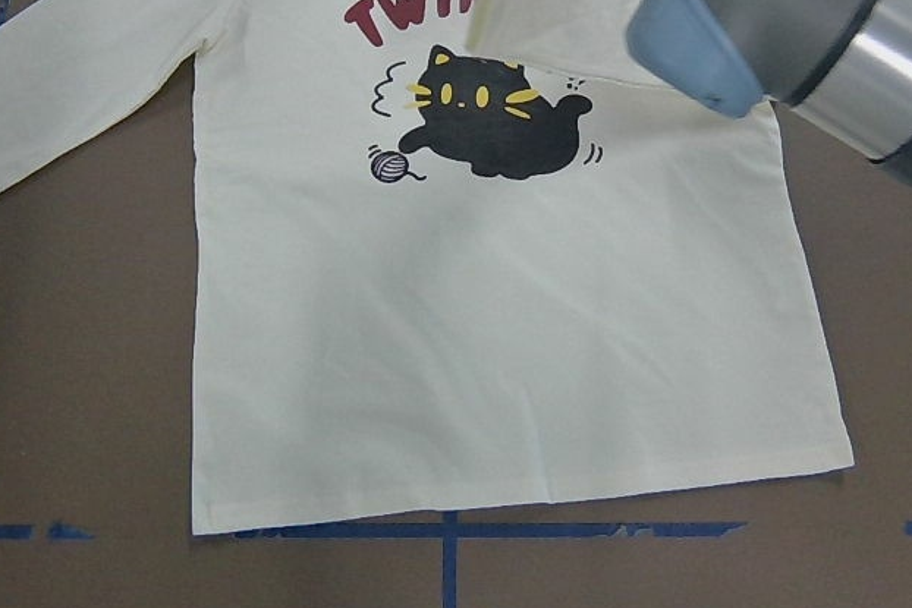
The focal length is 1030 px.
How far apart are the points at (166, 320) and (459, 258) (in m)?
0.238
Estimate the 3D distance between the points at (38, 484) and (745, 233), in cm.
58.0
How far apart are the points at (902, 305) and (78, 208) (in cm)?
67.6
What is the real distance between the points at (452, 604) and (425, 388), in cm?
15.5
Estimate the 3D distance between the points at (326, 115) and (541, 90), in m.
0.186
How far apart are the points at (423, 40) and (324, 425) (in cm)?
33.7
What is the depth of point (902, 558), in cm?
75.8
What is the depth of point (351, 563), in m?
0.751
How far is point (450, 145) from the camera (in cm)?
86.2
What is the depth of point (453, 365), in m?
0.793
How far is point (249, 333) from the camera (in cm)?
80.4
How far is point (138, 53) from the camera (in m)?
0.892
